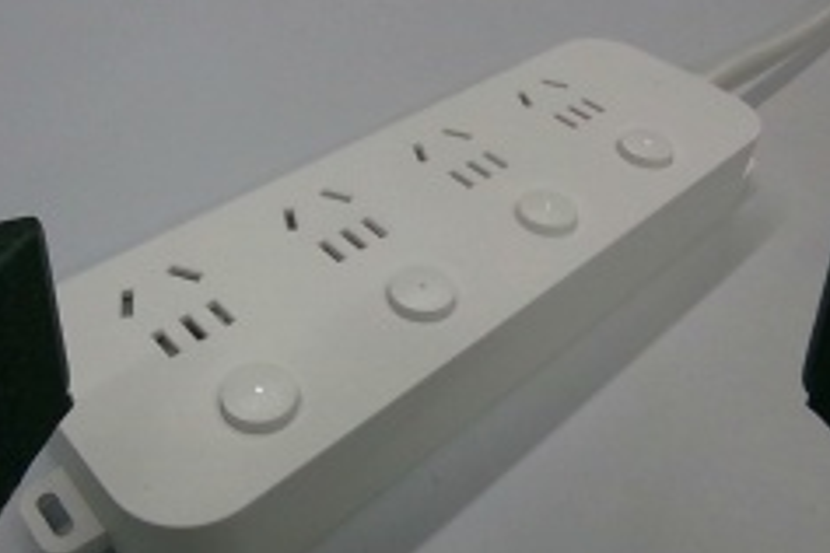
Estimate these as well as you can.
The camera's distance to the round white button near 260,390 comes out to 14.1 cm.
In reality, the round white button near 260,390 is 1.5 cm wide.
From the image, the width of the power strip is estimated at 7.2 cm.
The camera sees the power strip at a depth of 15.2 cm.
